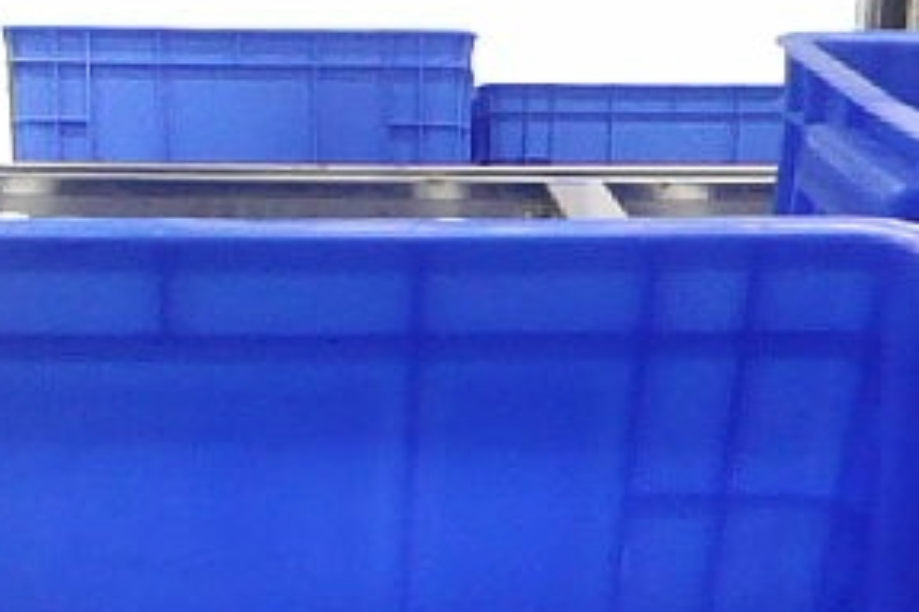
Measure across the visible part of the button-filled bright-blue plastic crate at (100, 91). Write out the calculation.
Physical size ≈ 41.2 cm
Opposite edges: (10, 93), (468, 100)
Size in the image = sqrt((468 - 10)^2 + (100 - 93)^2) = 458 px
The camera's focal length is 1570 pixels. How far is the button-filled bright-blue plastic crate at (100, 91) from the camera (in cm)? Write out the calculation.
Depth = focal length * physical size / size in the image = 1570 * 41.2 / 458 = 141.2 cm
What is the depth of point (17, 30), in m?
1.393
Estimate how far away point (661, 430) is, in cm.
45.3
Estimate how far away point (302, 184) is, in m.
1.097
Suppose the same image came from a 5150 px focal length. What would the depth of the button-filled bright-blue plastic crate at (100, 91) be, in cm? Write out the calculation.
Depth = focal length * physical size / size in the image = 5150 * 41.2 / 458 = 463.3 cm
